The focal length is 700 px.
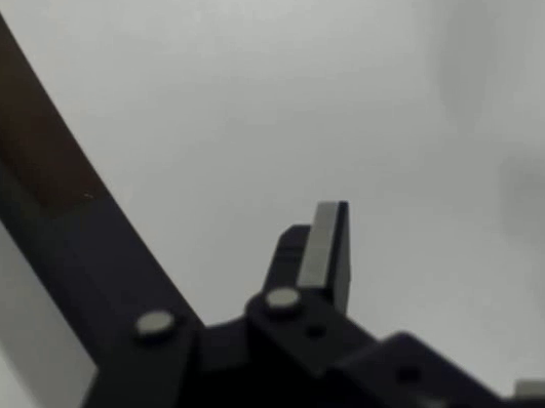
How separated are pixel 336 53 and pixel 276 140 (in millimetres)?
33

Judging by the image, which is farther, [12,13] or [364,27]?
[12,13]

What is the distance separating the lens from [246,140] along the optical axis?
20.8 centimetres

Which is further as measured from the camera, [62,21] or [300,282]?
[62,21]

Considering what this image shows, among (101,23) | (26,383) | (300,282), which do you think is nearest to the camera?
(300,282)

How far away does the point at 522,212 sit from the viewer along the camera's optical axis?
0.168m

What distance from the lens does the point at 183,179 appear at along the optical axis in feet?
0.744

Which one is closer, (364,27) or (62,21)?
(364,27)

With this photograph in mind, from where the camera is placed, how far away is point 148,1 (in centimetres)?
21.0

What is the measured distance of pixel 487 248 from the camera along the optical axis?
0.177 metres

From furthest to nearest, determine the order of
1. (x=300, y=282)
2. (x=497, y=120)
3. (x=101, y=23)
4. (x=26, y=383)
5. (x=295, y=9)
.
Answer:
(x=26, y=383), (x=101, y=23), (x=295, y=9), (x=497, y=120), (x=300, y=282)

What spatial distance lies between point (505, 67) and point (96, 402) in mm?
113

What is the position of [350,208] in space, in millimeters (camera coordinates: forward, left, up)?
(196, -22, -1)

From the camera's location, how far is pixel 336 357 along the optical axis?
0.101 metres

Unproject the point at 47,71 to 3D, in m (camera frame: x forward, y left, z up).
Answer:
(0.243, 0.072, 0.044)

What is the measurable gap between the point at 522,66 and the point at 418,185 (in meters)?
0.043

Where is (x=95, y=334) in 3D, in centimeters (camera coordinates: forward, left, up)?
(27.5, 6.2, -4.6)

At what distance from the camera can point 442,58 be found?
0.544ft

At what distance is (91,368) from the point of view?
271mm

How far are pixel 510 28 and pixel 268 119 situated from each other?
7.5 centimetres

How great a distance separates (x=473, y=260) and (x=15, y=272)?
0.545ft

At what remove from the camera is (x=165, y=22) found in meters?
0.209

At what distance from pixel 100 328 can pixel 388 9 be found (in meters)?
0.167
